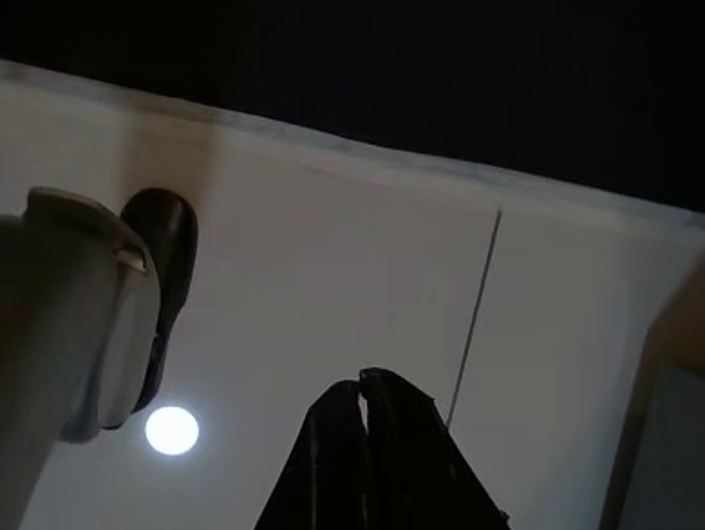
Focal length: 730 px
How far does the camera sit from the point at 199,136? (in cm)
62.5cm
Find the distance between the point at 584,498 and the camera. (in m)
0.724m
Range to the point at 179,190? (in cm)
62.9cm
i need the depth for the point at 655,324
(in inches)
28.4in
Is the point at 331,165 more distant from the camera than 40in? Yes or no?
No
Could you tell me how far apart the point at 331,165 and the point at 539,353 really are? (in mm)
265mm
